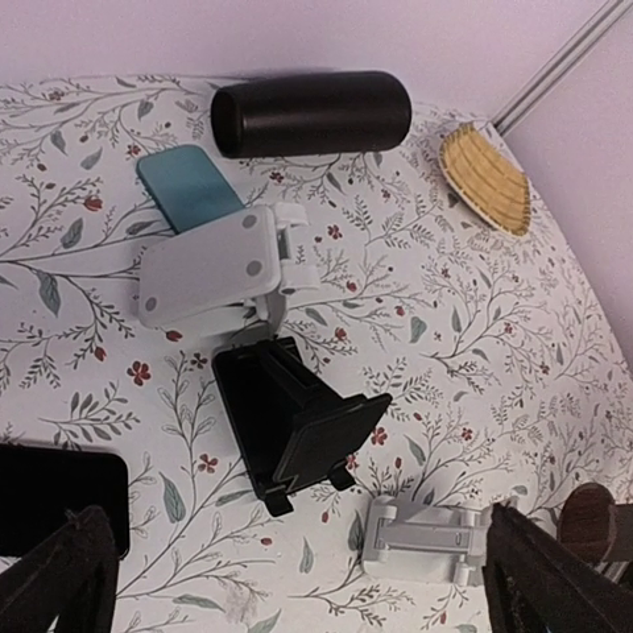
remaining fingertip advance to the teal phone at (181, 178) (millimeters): 332
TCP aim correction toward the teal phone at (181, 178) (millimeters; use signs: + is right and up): [-107, 29]
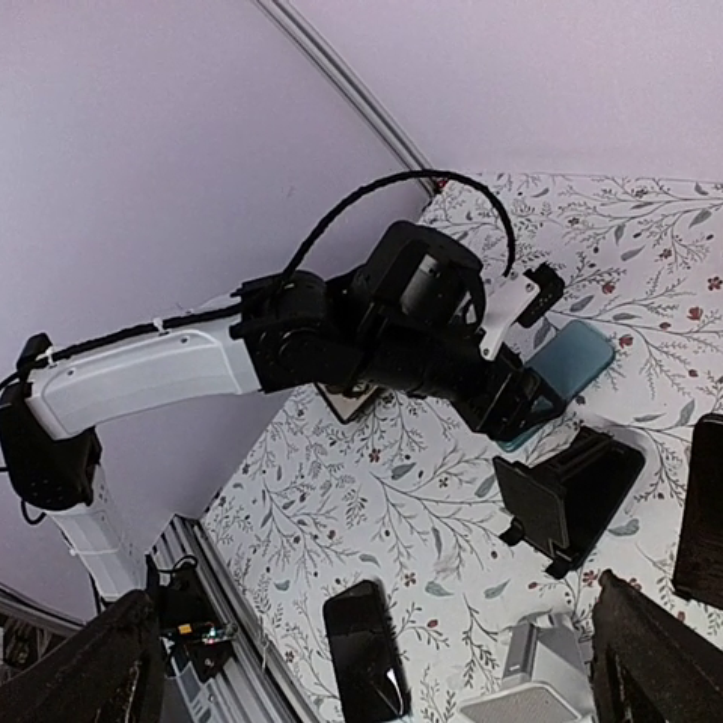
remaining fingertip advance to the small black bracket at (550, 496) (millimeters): 191
